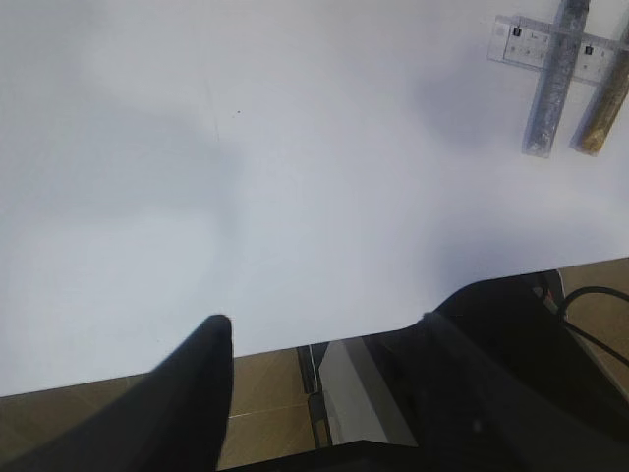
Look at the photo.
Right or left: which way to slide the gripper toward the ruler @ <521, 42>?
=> Confirmed: right.
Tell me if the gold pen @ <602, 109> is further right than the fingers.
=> Yes.
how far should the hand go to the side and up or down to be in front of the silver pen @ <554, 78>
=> Needs 0.155 meters to the right and 0.045 meters up to point at the silver pen @ <554, 78>.
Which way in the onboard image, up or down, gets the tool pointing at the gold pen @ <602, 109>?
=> I'd say up.
